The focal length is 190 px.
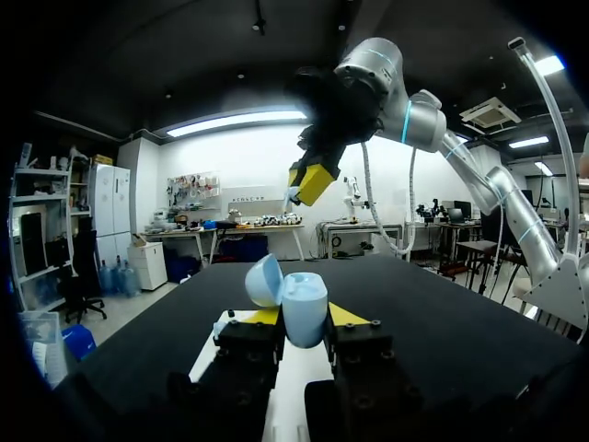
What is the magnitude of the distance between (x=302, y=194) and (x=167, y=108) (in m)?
3.867

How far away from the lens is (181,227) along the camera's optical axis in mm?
2668

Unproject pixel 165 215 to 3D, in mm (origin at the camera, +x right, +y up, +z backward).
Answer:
(-2507, 281, -2731)

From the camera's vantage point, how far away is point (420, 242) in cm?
320.3

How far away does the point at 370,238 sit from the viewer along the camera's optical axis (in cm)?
320.1

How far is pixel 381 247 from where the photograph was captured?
3.190 metres

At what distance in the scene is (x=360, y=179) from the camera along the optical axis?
10.080 feet

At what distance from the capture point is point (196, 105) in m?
2.380

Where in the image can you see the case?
[304,310]

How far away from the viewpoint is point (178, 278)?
7.638ft

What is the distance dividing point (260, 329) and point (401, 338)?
0.761 feet

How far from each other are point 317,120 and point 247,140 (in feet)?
10.816

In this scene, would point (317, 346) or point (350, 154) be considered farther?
point (350, 154)

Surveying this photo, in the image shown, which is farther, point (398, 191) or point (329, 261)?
point (398, 191)

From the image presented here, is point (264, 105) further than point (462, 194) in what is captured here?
No

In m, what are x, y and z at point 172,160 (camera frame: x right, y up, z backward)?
(-2.596, 1.366, -2.874)

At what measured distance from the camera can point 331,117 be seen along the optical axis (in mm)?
192

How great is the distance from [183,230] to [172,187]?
1114 mm
